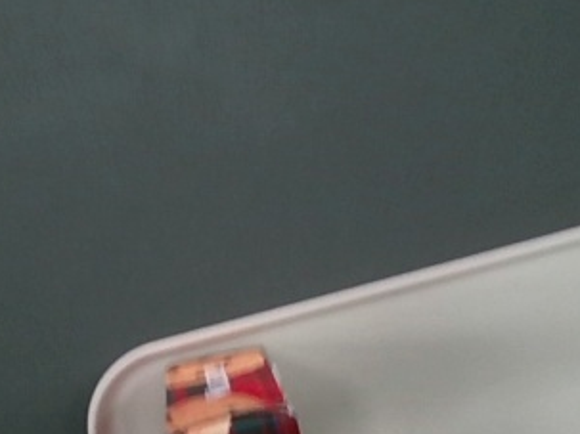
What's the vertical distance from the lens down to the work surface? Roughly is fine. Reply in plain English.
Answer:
The camera is at 284 mm.
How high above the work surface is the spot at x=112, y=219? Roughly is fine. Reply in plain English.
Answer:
Its height is 0 mm.
